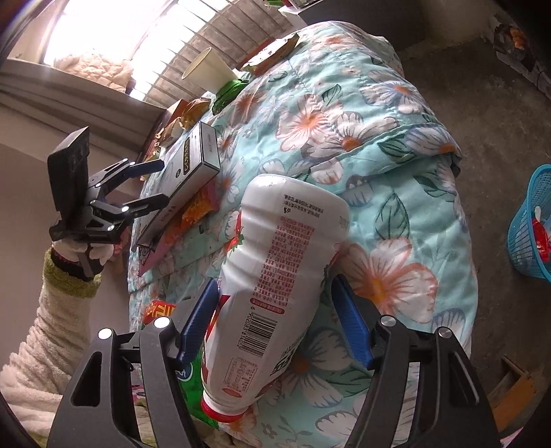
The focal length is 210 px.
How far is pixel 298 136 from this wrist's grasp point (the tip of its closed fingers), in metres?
0.118

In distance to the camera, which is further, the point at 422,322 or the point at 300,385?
the point at 300,385

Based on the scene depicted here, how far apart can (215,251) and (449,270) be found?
20.4 centimetres

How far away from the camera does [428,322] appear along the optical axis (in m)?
0.085

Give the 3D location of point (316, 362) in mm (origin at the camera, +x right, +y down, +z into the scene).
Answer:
(28, 87, 114)

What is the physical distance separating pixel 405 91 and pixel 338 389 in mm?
222

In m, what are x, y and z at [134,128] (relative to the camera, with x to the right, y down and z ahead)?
(-0.951, -0.677, 1.110)

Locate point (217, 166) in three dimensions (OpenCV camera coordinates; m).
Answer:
(-0.057, -0.061, 0.205)

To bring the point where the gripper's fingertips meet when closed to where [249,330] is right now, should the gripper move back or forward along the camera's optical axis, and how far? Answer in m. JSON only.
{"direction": "back", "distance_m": 0.033}

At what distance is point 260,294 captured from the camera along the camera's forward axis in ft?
0.313

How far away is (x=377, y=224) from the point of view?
12.0cm

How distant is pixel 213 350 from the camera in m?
0.101

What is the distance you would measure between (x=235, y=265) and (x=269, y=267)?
1.9 cm

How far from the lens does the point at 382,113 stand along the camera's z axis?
124 mm

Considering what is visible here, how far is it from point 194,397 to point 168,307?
0.110 meters

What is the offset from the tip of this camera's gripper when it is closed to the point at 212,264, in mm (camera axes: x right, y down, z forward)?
(-65, 3, 85)

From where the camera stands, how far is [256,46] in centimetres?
153.1

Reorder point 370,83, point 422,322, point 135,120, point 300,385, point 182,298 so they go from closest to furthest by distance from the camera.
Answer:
point 422,322, point 300,385, point 370,83, point 182,298, point 135,120

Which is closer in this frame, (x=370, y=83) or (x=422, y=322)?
(x=422, y=322)

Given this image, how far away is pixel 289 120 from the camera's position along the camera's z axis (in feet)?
0.582

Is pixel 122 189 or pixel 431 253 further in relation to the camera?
pixel 122 189

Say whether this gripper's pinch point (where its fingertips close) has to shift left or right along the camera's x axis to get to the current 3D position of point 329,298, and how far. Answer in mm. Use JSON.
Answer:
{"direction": "right", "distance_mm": 34}

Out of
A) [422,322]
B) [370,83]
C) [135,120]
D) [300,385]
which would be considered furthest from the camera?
[135,120]

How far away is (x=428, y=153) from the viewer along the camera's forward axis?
4.19 inches

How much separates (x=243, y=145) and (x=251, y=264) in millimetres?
156

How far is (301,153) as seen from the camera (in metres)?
0.154
